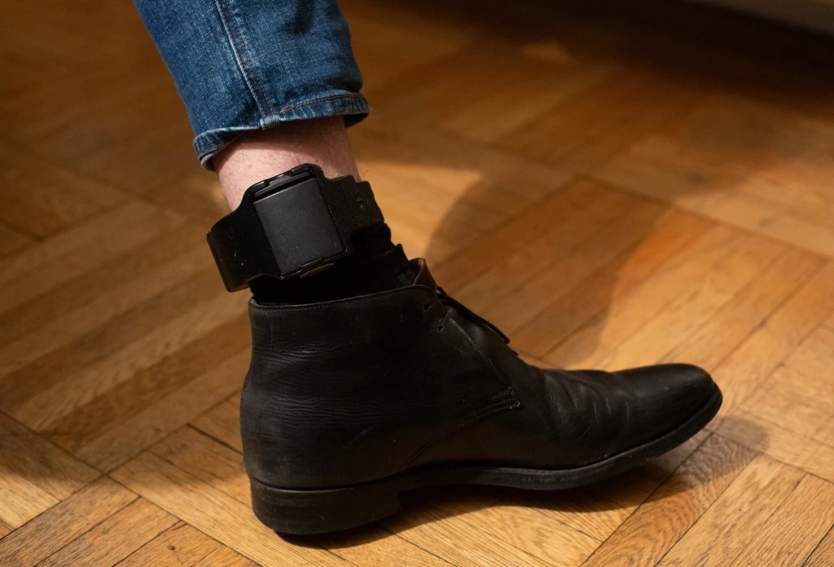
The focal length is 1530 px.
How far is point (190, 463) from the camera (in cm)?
108.9
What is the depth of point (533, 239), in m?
1.396
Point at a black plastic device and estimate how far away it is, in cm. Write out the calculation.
Location: (291, 226)
Edges: (214, 258), (373, 193)
Apparent size = √((373 − 214)² + (258 − 193)²) = 172 px
Real size ≈ 10.4 cm
Depth = focal length × real size ÷ apparent size = 1530 × 10.4 ÷ 172 = 92.5 cm
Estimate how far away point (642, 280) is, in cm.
131.8
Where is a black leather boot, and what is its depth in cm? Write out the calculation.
Location: (435, 408)
Edges: (243, 403), (714, 412)
Apparent size = √((714 − 243)² + (412 − 403)²) = 471 px
Real size ≈ 30.5 cm
Depth = focal length × real size ÷ apparent size = 1530 × 30.5 ÷ 471 = 99.1 cm
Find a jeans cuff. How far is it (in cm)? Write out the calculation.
Location: (285, 114)
Edges: (195, 146), (366, 99)
Apparent size = √((366 − 195)² + (146 − 99)²) = 177 px
Real size ≈ 10.8 cm
Depth = focal length × real size ÷ apparent size = 1530 × 10.8 ÷ 177 = 93.4 cm
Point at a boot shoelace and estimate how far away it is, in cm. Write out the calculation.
Location: (470, 314)
Edges: (437, 291), (509, 340)
Apparent size = √((509 − 437)² + (340 − 291)²) = 87 px
Real size ≈ 5.7 cm
Depth = focal length × real size ÷ apparent size = 1530 × 5.7 ÷ 87 = 100.2 cm
